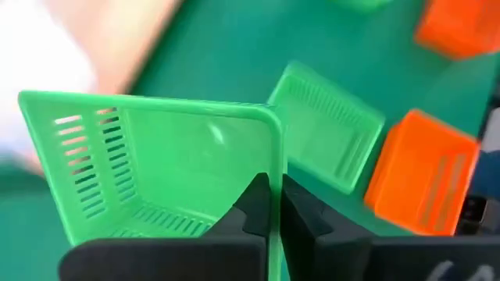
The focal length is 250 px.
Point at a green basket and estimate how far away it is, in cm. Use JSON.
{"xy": [333, 124], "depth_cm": 40.2}
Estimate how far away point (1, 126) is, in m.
0.30
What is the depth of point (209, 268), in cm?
3.6
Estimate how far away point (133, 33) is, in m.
0.34
